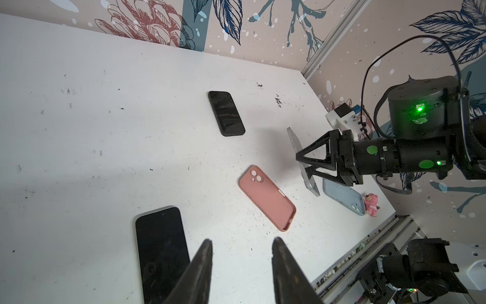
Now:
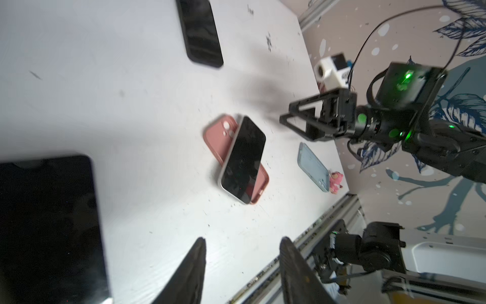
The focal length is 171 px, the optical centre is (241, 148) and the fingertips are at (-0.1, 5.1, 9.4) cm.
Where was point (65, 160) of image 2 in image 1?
[166, 210]
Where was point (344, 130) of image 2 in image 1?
[343, 163]
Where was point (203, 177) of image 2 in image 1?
[243, 213]
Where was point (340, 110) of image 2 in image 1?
[332, 148]
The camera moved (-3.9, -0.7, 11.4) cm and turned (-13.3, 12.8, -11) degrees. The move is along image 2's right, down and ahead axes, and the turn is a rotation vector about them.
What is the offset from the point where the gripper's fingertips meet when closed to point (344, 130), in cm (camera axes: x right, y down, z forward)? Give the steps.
Same point in image 1: (343, 163)
Lens distortion: small
Without the rotation = (343, 163) rotated by (13.3, -12.8, 11) degrees = (296, 138)
Parallax in x = 296 − 344 = -48 px
Pixels from centre = 296 − 241 = 55 px
Depth = (focal length × move right − pixels from centre × move ahead) / parallax = (171 × (-3.9) − 55 × 11.4) / (-48) = (-666.9 − 627) / (-48) = -1293.9 / (-48) = 27.0 cm
Right of the camera ≈ 16.2 cm
Down from the camera ≈ -2.6 cm
Offset = (right, down, depth) − fingertips = (16.2, -2.6, 27.0) − (-0.1, 5.1, 9.4) = (16.3, -7.7, 17.6) cm
Between the fingers? no
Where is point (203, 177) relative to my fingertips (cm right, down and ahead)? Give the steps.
Same point in image 1: (243, 213)
Lens distortion: small, but non-square pixels can throw off triangulation
Estimated depth ≈ 26.0 cm
Right of the camera ≈ -5.8 cm
Down from the camera ≈ 4.2 cm
Offset = (right, down, depth) − fingertips = (-5.8, 4.2, 26.0) − (-0.1, 5.1, 9.4) = (-5.7, -0.9, 16.6) cm
Between the fingers? no
